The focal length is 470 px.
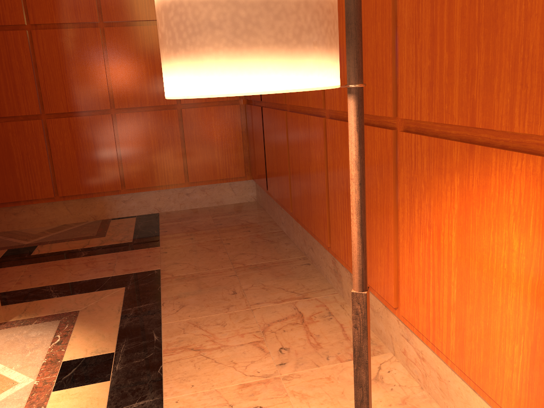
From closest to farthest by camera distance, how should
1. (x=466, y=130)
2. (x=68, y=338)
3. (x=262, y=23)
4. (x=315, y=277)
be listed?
(x=262, y=23), (x=466, y=130), (x=68, y=338), (x=315, y=277)

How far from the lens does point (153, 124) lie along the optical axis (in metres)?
4.65

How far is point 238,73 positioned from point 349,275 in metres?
2.10

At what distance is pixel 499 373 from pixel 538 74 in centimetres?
84

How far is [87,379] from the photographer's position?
2.13m

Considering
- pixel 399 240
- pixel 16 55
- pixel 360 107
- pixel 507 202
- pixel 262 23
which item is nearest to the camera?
pixel 262 23

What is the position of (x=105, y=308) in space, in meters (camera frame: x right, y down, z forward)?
(-0.99, 0.74, 2.80)

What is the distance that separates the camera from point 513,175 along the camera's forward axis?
1.21 meters

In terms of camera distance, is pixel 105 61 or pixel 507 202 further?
pixel 105 61

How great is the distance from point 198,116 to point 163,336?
273 centimetres

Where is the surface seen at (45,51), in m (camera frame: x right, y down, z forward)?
(-2.07, -1.22, 4.30)

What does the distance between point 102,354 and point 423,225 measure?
1664 millimetres

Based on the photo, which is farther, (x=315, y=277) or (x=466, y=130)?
(x=315, y=277)

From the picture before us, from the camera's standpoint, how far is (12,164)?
4.43 meters

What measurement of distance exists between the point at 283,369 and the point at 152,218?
9.60 ft

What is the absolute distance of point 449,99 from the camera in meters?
1.45

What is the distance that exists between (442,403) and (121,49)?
3.98 metres

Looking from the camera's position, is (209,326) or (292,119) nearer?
(209,326)

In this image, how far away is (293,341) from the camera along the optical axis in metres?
2.32

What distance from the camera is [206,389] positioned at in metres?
2.00

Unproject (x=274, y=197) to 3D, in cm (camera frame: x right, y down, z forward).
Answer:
(2, 11, 409)

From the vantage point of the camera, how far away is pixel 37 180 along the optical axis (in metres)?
4.50

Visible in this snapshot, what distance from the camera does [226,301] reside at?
9.17 feet
